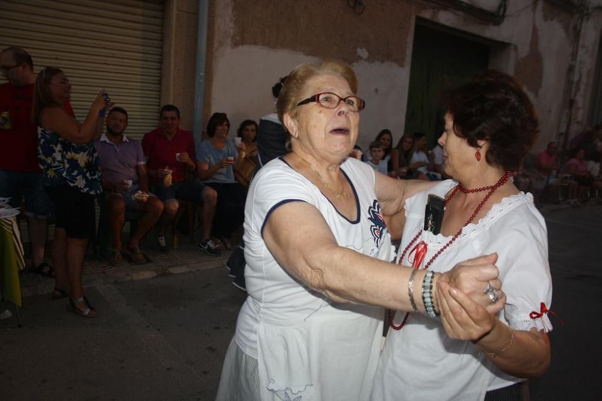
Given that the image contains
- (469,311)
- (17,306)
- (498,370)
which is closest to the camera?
(469,311)

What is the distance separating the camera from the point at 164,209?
5809 mm

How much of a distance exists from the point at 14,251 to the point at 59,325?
2.22ft

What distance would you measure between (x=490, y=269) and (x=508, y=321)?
1.73 ft

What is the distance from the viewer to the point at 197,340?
157 inches

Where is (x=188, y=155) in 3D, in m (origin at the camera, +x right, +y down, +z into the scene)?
(-1.40, -0.56, 6.22)

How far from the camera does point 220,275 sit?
5449 mm

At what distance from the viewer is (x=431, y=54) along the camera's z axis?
37.0 ft

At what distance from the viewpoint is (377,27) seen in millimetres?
9000

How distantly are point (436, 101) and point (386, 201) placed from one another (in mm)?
497

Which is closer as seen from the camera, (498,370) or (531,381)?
(498,370)

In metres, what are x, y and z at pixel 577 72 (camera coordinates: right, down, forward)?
(8.04, -3.73, 14.65)

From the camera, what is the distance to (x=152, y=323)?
419 centimetres

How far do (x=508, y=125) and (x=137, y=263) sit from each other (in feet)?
14.8

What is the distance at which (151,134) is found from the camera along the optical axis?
6219mm

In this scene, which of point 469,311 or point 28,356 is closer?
point 469,311

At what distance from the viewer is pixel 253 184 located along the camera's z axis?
178 centimetres

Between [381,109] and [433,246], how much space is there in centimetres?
797

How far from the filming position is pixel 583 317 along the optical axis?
5031 mm

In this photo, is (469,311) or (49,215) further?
(49,215)

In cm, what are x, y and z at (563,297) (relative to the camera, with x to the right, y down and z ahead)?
(290, 107, 557)

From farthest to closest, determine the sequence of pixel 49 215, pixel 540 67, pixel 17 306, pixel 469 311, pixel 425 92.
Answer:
pixel 540 67 > pixel 425 92 > pixel 49 215 > pixel 17 306 > pixel 469 311

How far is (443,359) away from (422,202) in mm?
682
